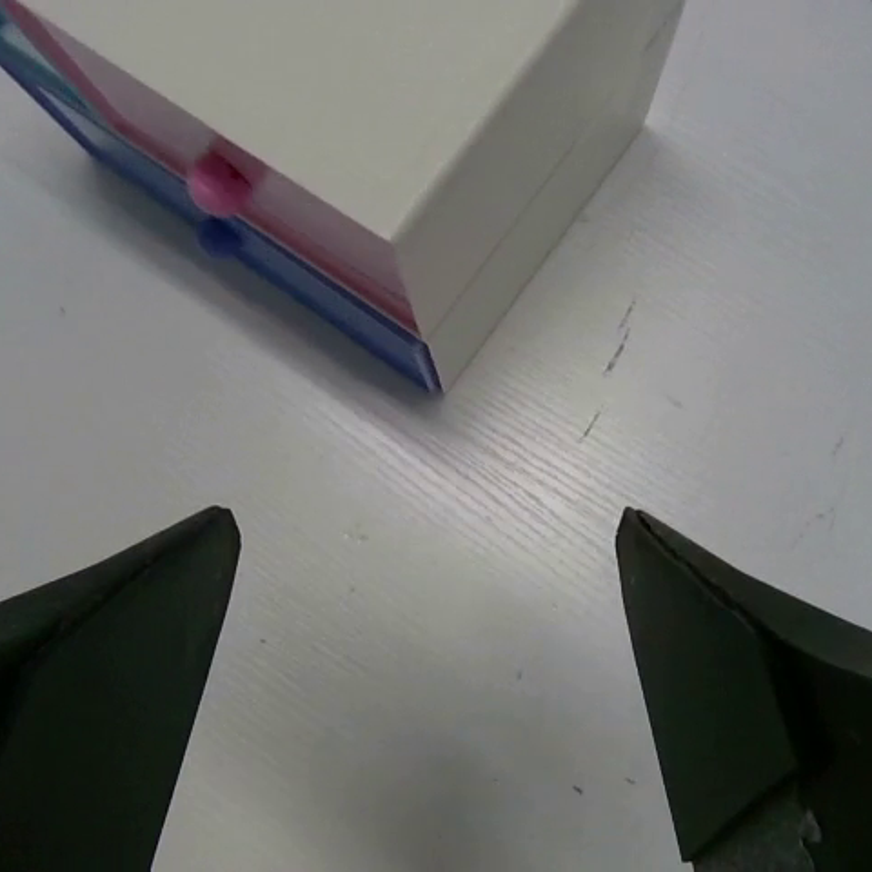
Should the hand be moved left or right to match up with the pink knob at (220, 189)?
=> Should be left.
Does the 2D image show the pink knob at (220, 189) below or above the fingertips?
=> In the 2D image, the pink knob at (220, 189) is above the fingertips.
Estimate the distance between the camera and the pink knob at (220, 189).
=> Around 21.3 centimetres.
